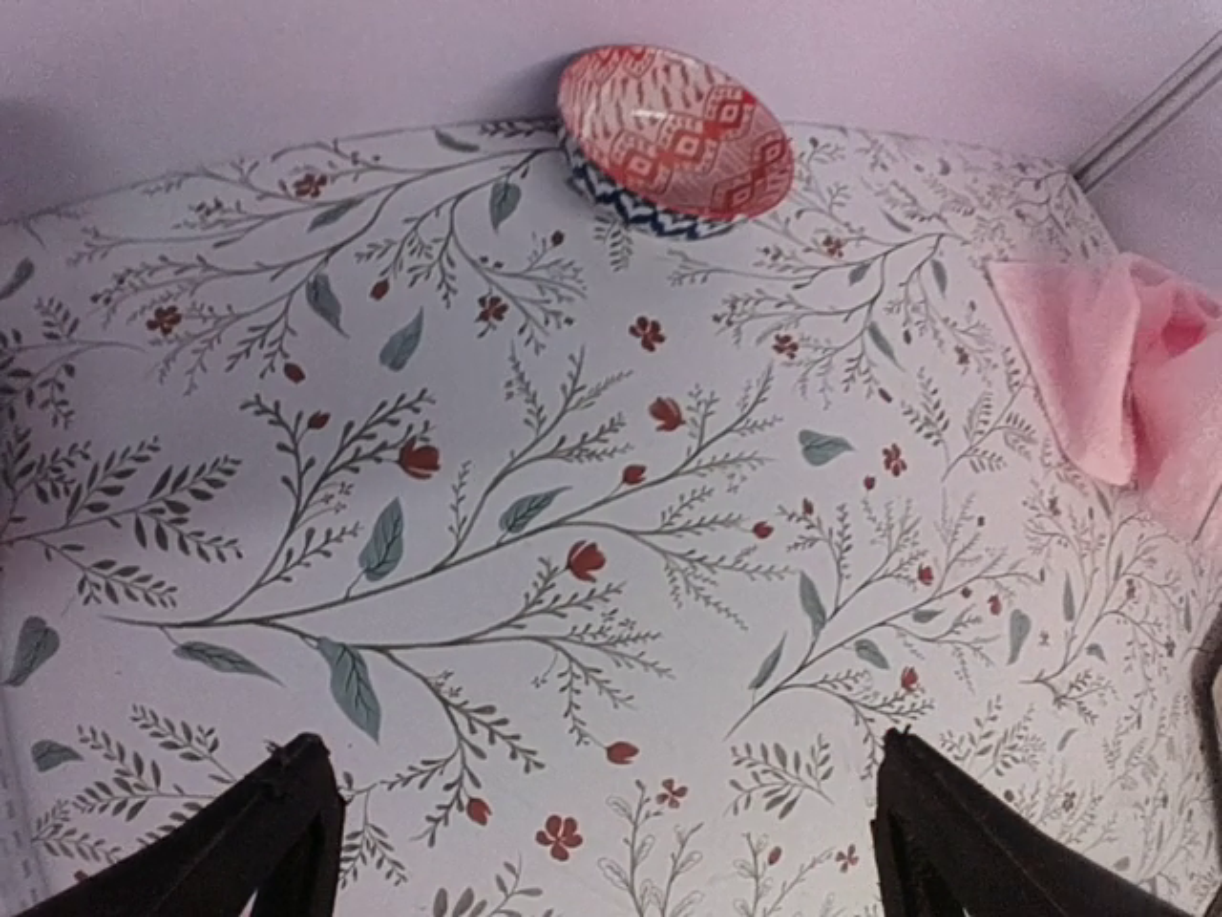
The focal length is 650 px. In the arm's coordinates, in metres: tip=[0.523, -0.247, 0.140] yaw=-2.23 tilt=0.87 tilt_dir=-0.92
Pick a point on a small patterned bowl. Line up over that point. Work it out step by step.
Small patterned bowl: pixel (673, 144)
Spot straight below the gripper: (493, 734)
Gap right in the picture ≈ 0.071 m
Gap up in the picture ≈ 0.285 m
Picture right, in the arm's axes = (cos(yaw), sin(yaw)) = (cos(-2.23), sin(-2.23)) = (-0.612, -0.790)
Picture up, in the arm's axes = (-sin(yaw), cos(yaw)) = (0.790, -0.612)
Move = gap right * picture right + gap up * picture up = 0.071 * (-0.612, -0.790) + 0.285 * (0.790, -0.612) = (0.182, -0.231) m
New position = tip + move = (0.523, -0.247) + (0.182, -0.231) = (0.705, -0.478) m
Length of the move = sqrt(0.182^2 + (-0.231)^2) = 0.294 m
Lined up to begin with (within 0.02 m)? 0.294 >= 0.02, so no
